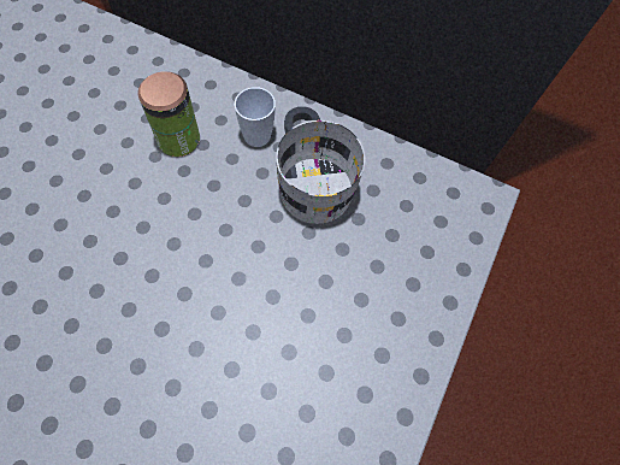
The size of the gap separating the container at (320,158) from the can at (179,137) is 13.8 centimeters.
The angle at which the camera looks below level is 67 deg.
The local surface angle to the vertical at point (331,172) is 90 deg.
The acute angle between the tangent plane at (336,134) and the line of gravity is 2 deg.
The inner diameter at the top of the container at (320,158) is 11.2 centimeters.
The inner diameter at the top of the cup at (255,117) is 5.4 centimeters.
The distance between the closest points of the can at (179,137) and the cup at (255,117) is 6.0 centimeters.
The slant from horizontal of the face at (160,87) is 0 deg.
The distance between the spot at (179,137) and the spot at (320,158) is 20.9 centimeters.
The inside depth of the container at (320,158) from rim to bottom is 8.9 centimeters.
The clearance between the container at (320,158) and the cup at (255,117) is 4.6 centimeters.
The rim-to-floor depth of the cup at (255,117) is 7.4 centimeters.
